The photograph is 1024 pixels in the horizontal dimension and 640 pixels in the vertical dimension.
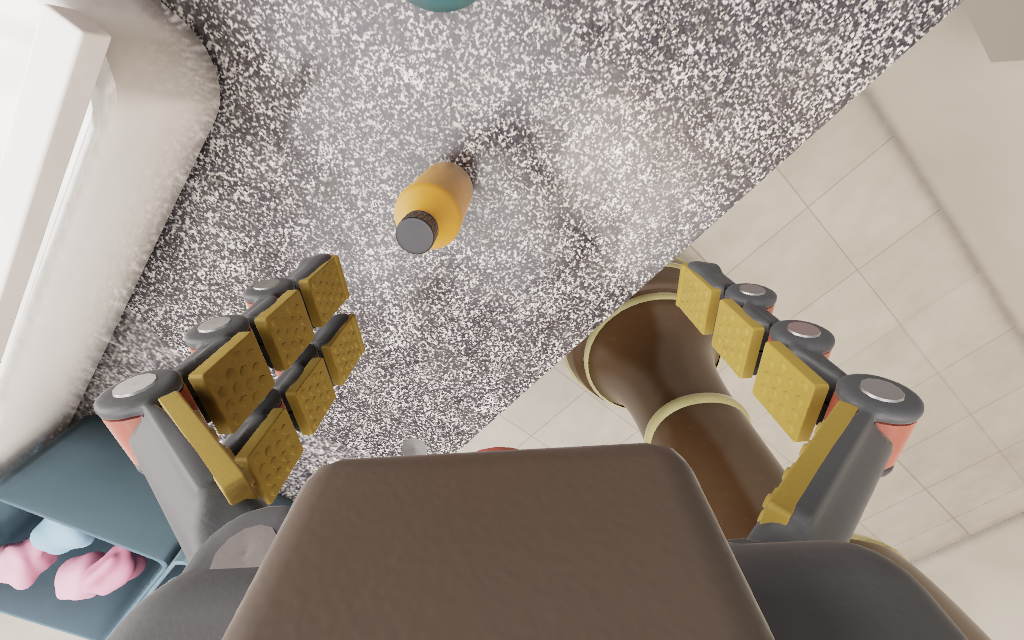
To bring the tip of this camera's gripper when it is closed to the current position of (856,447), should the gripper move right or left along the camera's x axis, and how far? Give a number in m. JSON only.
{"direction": "right", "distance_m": 0.065}

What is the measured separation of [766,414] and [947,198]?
91.7 cm

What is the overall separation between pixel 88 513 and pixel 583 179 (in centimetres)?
67.8

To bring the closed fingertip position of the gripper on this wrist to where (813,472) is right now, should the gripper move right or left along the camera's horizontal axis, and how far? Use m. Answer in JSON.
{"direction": "right", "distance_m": 0.053}

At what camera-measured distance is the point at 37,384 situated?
0.42 m

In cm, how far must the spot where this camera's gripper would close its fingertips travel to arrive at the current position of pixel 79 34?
27.7

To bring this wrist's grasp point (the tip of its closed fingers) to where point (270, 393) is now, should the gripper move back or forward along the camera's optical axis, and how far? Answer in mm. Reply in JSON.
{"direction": "back", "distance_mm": 43}

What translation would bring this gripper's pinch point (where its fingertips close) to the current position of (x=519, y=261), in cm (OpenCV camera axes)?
(0.8, -5.3, 28.3)

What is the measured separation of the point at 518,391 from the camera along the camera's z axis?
0.54 meters

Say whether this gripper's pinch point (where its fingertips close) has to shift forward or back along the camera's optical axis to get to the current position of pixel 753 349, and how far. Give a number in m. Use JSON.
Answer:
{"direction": "back", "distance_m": 0.049}

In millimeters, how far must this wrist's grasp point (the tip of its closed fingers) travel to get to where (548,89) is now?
286

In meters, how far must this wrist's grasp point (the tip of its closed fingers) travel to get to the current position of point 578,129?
0.28

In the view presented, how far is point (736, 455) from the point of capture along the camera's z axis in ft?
2.55

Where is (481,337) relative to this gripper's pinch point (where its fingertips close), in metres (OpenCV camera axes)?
(-0.038, 0.032, 0.329)

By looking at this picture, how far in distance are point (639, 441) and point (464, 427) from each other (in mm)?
1393

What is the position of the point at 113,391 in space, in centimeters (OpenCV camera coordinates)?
(-8.3, 1.5, 8.5)

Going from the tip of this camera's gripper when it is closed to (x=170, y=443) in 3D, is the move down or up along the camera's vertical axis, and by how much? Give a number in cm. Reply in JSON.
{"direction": "down", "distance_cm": 3.3}

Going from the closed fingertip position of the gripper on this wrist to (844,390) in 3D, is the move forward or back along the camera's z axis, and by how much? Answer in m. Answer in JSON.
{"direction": "back", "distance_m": 0.077}

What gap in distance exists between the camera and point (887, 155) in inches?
47.83

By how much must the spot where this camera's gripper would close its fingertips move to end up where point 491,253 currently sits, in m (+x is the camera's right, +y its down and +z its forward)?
(-0.023, -0.061, 0.279)
